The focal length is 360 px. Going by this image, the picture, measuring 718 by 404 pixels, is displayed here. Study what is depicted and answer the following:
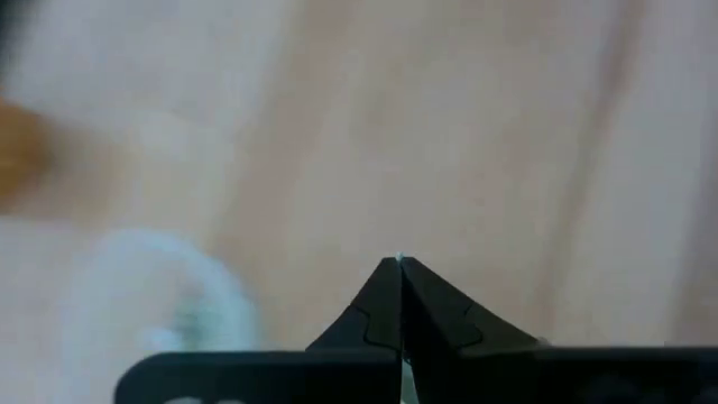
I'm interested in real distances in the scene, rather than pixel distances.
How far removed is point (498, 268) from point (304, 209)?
0.107 metres

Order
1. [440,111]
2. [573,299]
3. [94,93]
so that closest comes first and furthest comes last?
[573,299] → [440,111] → [94,93]

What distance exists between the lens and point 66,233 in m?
0.264

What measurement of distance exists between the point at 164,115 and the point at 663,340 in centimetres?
30.8

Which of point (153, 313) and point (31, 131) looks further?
point (31, 131)

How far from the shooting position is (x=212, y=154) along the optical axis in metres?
0.235

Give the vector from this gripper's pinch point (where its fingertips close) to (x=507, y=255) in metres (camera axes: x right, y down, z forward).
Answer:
(0.058, 0.004, 0.060)

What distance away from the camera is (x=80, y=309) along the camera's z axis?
0.808ft

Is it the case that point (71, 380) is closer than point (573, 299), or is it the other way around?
point (573, 299)

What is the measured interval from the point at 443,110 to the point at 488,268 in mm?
84

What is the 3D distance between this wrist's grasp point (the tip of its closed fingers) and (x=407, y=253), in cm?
7.6

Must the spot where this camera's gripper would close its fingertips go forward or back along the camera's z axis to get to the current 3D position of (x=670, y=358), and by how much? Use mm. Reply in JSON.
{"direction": "back", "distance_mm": 75}

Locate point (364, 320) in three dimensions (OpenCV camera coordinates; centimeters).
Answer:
(0.0, 2.1, 6.7)

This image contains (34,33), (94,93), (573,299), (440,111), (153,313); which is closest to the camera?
(573,299)

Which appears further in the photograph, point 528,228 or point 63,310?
point 63,310

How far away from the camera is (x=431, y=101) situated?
0.640 ft

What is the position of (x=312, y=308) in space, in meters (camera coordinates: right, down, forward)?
(-0.026, 0.055, 0.194)

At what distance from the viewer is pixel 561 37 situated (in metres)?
0.180

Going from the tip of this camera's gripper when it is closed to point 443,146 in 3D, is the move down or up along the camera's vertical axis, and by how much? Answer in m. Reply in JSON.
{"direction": "up", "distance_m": 0.050}

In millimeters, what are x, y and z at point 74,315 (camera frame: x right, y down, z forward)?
(-197, 76, 247)

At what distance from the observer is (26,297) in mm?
265

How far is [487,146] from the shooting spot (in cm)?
18.1

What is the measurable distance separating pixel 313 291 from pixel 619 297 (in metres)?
0.142

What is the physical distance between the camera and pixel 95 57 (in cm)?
29.2

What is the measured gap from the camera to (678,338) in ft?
0.472

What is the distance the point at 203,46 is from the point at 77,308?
202 mm

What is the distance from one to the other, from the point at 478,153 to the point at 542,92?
43 millimetres
